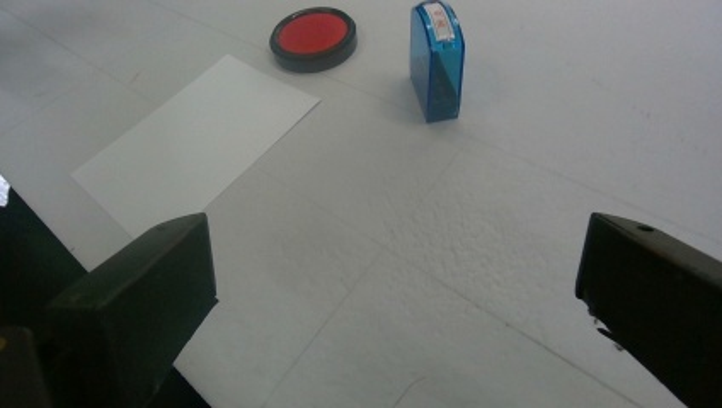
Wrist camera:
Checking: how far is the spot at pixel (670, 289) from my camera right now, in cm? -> About 6.7 cm from the camera.
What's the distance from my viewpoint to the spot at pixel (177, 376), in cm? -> 17.9 cm or so.
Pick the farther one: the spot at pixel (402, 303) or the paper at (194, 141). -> the paper at (194, 141)
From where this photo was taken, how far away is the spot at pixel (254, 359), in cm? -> It's 17.5 cm away.
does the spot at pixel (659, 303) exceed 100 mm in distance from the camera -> no
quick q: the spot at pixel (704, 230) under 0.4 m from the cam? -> yes
